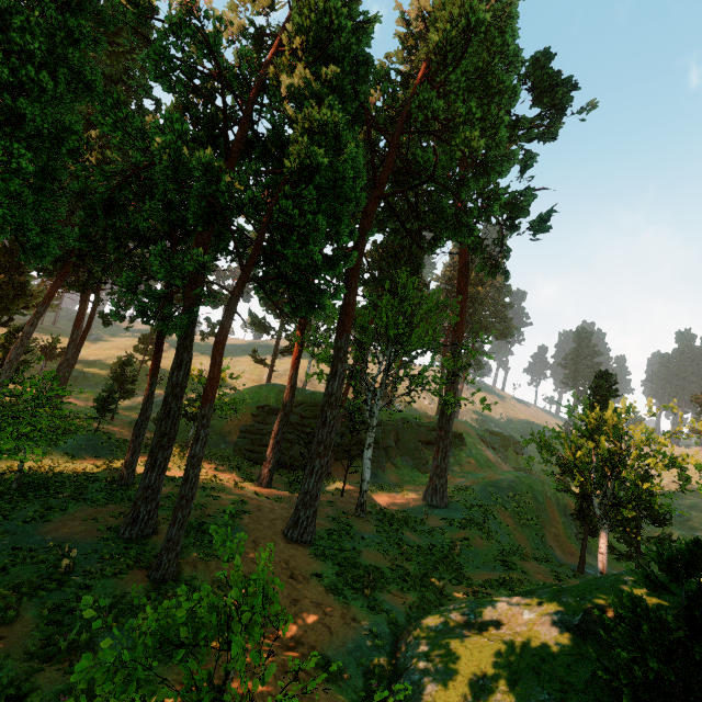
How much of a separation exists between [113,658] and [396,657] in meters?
11.3

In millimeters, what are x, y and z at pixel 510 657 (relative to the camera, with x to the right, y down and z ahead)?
(4320, 8298, 9500)

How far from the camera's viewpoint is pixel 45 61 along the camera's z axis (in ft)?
44.6

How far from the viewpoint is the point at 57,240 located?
14.8 metres

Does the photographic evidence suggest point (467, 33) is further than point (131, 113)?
Yes

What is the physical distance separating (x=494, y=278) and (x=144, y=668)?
30067 mm

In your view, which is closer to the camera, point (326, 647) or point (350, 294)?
point (326, 647)

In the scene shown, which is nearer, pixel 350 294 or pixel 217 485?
pixel 350 294

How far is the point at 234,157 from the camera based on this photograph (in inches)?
694

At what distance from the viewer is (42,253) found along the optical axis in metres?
14.2

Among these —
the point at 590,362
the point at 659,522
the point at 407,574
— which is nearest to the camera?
the point at 407,574

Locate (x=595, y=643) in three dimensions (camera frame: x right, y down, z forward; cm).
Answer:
(677, 811, 973)

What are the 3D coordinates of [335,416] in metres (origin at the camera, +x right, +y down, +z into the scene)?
(-0.82, 3.38, 18.19)

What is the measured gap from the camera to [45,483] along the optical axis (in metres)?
18.7

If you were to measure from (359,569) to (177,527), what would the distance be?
27.3 feet

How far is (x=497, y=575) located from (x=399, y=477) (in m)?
20.0

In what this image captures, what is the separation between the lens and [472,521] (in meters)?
26.6

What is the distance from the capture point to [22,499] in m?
16.5

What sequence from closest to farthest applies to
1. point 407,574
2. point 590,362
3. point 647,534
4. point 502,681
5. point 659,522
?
1. point 502,681
2. point 407,574
3. point 659,522
4. point 647,534
5. point 590,362

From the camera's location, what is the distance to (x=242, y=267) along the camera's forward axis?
14602mm

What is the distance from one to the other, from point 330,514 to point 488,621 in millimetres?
12457

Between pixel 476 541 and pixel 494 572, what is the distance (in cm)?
316

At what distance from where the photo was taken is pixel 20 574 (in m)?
11.3
